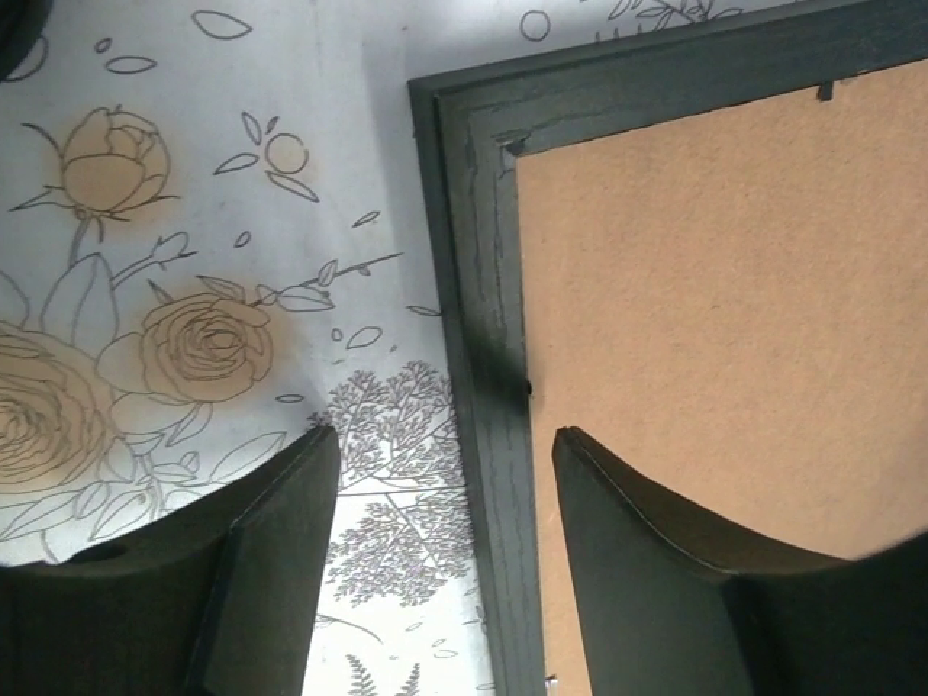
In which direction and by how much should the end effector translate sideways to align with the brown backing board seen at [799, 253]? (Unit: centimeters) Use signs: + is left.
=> -10.1
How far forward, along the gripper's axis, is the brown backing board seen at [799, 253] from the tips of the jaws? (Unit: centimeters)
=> 5.6
